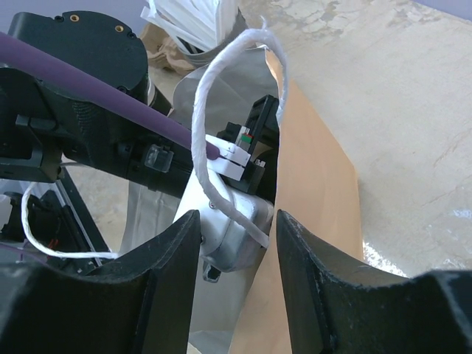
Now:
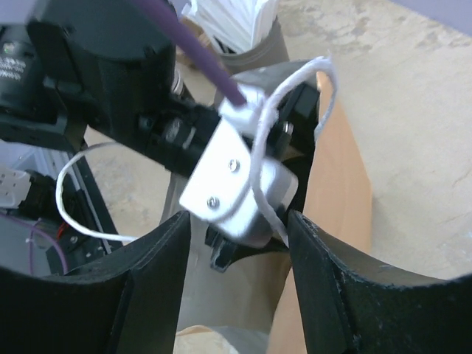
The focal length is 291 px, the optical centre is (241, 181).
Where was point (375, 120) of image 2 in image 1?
[352, 106]
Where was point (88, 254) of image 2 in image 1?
[80, 270]
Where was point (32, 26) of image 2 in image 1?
moved
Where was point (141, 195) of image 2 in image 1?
[127, 204]
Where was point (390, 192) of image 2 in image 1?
[372, 178]
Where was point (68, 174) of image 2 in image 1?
[51, 190]
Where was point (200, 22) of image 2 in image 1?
[161, 24]
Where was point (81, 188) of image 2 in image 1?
[67, 204]
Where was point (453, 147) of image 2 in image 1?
[432, 126]
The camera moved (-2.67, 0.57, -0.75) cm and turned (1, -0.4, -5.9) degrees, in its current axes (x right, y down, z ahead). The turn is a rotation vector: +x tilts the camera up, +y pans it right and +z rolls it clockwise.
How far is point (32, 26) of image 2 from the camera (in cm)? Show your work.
Match in image 1: it moved, so can't triangulate
Estimated depth ≈ 13.5 cm
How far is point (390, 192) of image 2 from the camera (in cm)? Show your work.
Match in image 1: (372, 178)
Lens distortion: small
Corrected for the turn = (372, 178) rotated by (-1, 0.4, 5.9) degrees = (374, 197)
Parallax in x = 374 - 390 = -16 px
Pixels from centre = 374 - 241 = 133 px
Depth = (focal length * move right - pixels from centre * move ahead) / parallax = (291 * (-2.67) - 133 * (-0.75)) / (-16) = (-776.97 - (-99.75)) / (-16) = -677.22 / (-16) = 42.3 cm
